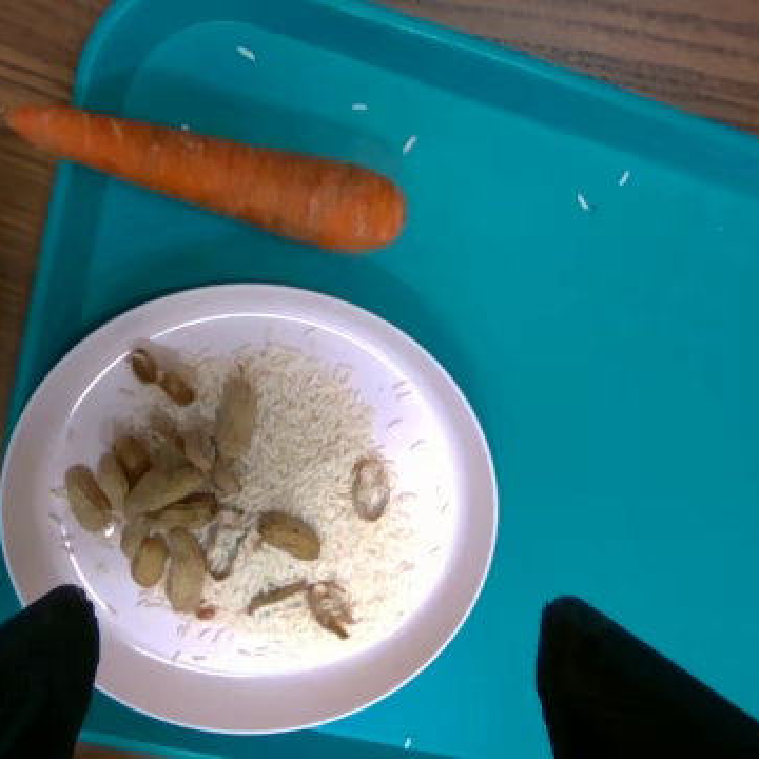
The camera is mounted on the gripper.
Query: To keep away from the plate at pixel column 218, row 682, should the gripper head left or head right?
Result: right
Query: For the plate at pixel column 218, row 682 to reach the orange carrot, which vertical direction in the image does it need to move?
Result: up
